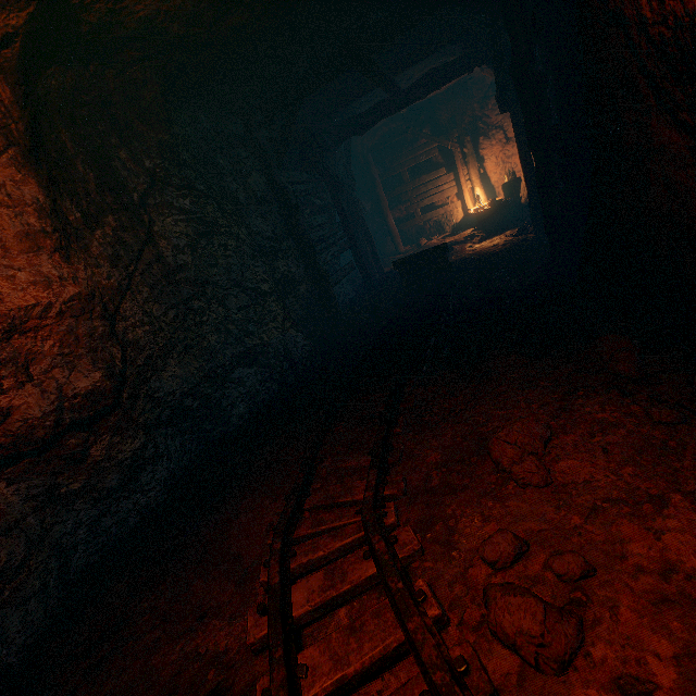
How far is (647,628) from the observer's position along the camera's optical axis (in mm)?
1535

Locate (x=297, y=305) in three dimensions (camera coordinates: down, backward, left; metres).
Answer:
(-0.88, -7.10, 1.03)

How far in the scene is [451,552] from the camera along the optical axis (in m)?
2.16

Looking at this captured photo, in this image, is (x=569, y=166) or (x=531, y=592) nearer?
(x=531, y=592)

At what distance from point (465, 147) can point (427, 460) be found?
1255 centimetres

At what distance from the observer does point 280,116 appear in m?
6.93

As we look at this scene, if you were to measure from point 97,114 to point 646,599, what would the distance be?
6.14 m

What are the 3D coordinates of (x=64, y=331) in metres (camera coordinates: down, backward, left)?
(-0.16, -3.22, 2.63)

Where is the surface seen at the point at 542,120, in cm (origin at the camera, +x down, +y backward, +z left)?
(-311, -475, -265)

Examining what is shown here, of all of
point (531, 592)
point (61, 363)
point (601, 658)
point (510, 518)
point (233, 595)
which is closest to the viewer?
point (601, 658)

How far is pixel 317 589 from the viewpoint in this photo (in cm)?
218

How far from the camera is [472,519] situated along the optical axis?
89.8 inches

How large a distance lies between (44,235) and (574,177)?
6335 millimetres

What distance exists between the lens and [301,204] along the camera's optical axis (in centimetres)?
833

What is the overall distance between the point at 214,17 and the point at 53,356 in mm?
3993

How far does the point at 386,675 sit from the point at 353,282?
35.5 feet

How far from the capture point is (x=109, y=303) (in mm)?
3789

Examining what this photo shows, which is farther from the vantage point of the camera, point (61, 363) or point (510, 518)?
point (61, 363)

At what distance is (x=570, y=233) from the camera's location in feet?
17.2

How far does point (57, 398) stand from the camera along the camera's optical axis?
3.17m

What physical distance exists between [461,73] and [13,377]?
8.79 metres

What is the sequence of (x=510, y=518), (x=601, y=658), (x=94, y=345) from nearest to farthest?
(x=601, y=658) < (x=510, y=518) < (x=94, y=345)

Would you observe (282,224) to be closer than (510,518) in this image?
No
